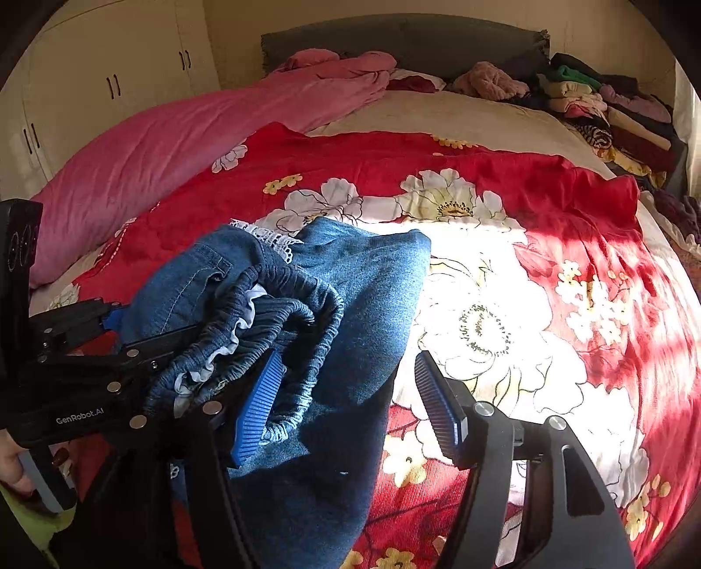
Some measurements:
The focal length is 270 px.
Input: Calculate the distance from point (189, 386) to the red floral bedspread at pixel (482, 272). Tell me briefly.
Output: Just about 21.5 cm.
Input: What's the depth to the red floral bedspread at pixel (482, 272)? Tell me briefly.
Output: Around 20.1 cm.
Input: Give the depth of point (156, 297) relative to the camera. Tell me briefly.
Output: The depth is 14.3 cm.
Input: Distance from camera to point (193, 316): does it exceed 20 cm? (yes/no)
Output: no
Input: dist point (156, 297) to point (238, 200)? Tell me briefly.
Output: About 19.9 cm apart.
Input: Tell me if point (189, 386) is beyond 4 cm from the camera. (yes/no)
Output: yes
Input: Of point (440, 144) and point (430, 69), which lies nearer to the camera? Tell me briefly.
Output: Point (440, 144), by the look of it.
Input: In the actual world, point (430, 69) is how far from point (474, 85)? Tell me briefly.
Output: It's about 35.2 cm.
